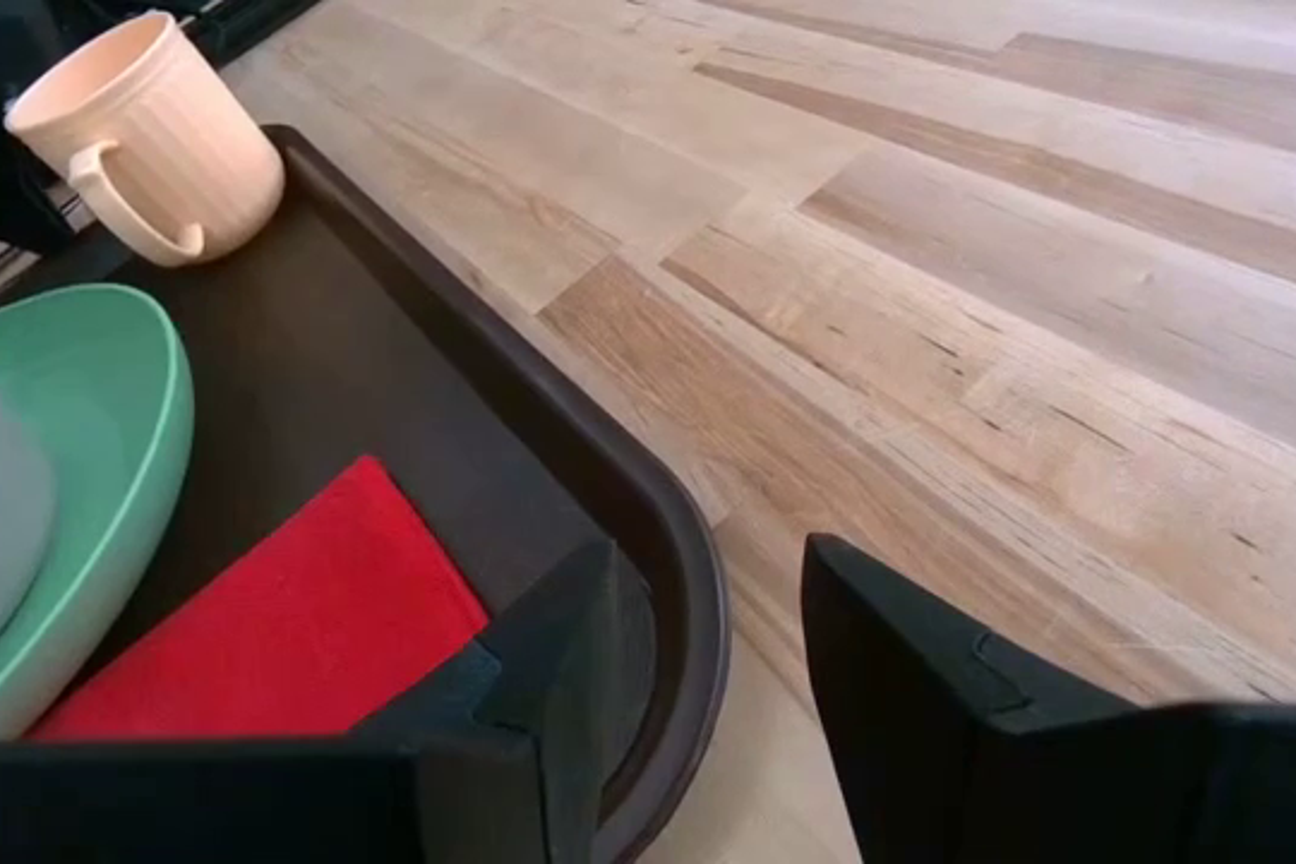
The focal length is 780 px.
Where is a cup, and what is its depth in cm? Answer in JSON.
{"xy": [128, 118], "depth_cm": 32.6}
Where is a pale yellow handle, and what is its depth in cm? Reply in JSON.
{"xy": [171, 253], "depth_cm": 35.5}
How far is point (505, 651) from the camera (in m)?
0.071
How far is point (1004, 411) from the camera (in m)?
0.198
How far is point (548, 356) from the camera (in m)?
0.269
